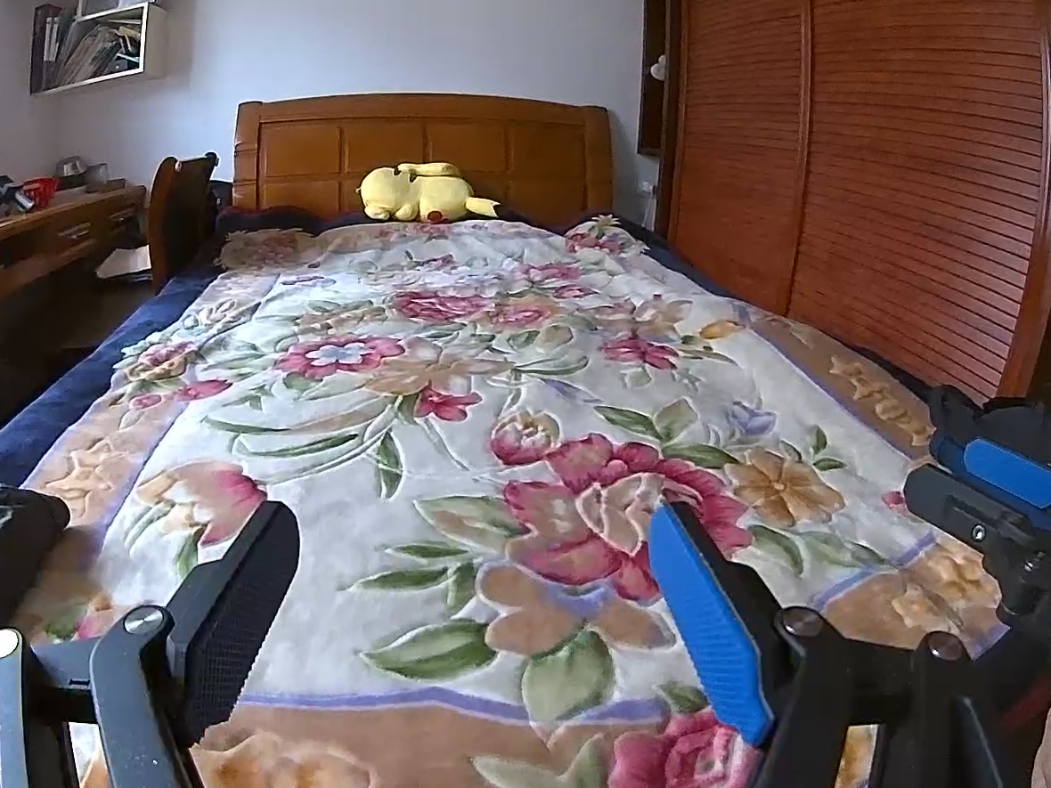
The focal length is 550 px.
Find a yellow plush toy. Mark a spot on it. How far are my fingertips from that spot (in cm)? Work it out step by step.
Where the fingertips would meet: pixel (470, 515), depth: about 13.1 cm
Yellow plush toy: pixel (429, 191), depth: about 179.7 cm
Forward = object depth - fingertip depth = 179.7 - 13.1 = 166.6 cm
Right of the fingertips: about -14.3 cm
Down from the fingertips: about -64.6 cm
Distance = sqrt(forward^2 + right^2 + down^2) = sqrt(166.6^2 + (-14.3)^2 + (-64.6)^2) = 179.3 cm
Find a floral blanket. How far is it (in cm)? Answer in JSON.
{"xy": [474, 714], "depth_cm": 31.9}
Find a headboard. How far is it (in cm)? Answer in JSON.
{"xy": [528, 156], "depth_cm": 200.6}
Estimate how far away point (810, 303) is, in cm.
114.1
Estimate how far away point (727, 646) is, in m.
0.08
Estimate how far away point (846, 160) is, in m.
0.95
